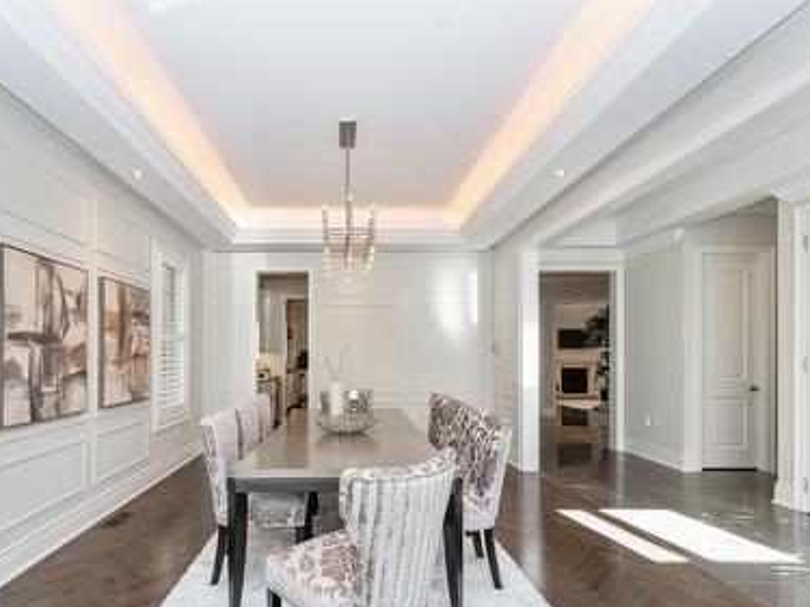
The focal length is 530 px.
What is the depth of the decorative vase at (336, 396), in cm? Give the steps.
Edge pixels: (336, 381), (336, 416)
Real span ≈ 23.9 cm
Span in pixels = 416 − 381 = 35 px
Distance = focal length × real span ÷ span in pixels = 530 × 23.9 ÷ 35 = 361.9 cm
